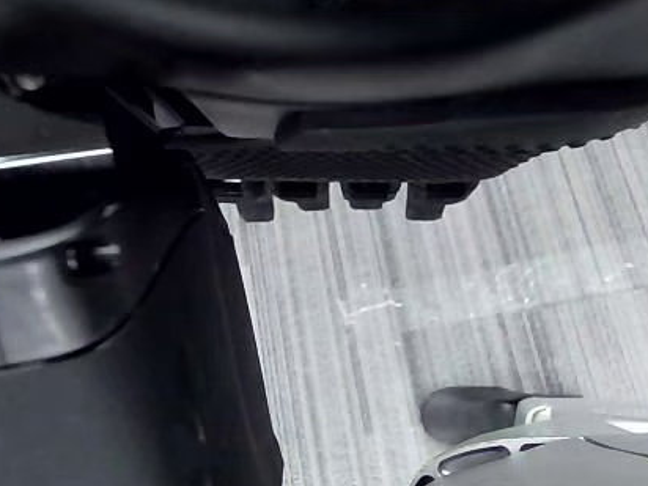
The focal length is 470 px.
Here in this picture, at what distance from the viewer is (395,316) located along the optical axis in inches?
22.35

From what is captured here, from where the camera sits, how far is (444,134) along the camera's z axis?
6.5cm

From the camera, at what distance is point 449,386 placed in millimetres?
537

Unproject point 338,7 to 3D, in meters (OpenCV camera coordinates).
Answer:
(0.001, -0.021, 0.045)

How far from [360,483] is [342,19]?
56.0 centimetres

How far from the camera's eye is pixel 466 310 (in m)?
0.560

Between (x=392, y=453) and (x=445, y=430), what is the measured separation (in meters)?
0.068

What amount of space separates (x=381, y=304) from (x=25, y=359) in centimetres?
54.8

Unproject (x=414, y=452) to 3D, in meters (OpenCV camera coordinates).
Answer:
(0.103, 0.236, 0.521)

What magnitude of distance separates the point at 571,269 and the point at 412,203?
519mm

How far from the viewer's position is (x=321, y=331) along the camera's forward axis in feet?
1.889

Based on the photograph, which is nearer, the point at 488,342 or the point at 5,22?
the point at 5,22

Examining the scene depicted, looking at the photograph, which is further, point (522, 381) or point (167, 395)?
point (522, 381)

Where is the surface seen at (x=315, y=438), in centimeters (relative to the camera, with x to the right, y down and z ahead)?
(-0.9, 23.1, 54.1)

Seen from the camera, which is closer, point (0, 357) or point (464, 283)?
point (0, 357)

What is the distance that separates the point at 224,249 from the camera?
0.220ft

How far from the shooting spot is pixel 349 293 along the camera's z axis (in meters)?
0.584

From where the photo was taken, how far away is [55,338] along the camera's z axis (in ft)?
0.127

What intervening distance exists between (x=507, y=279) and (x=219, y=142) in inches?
21.76

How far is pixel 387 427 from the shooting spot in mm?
533
